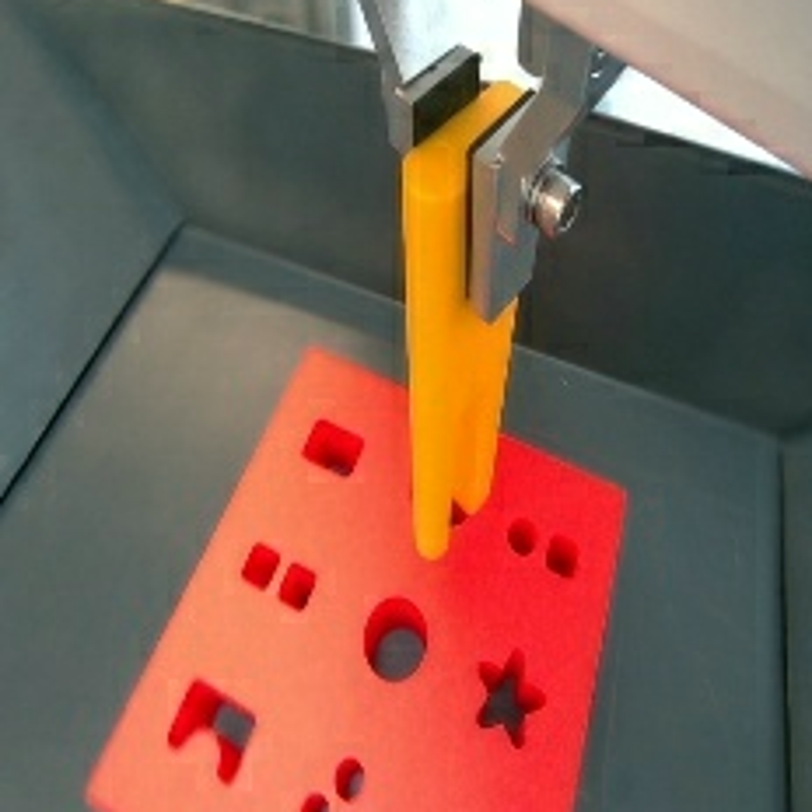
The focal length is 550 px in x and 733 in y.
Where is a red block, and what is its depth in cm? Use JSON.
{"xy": [313, 666], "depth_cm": 30.1}
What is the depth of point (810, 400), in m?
0.397
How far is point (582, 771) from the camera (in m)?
0.324
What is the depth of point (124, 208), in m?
0.465
